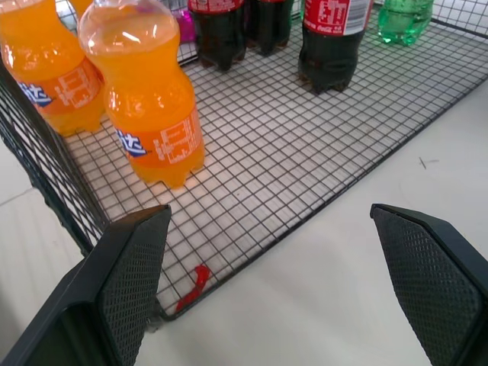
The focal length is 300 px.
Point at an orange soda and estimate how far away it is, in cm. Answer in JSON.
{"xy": [149, 91], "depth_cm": 18.4}
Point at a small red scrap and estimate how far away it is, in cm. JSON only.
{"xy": [200, 280], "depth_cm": 20.2}
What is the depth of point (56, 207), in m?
0.100
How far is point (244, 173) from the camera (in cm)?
26.0
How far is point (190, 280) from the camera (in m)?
0.203
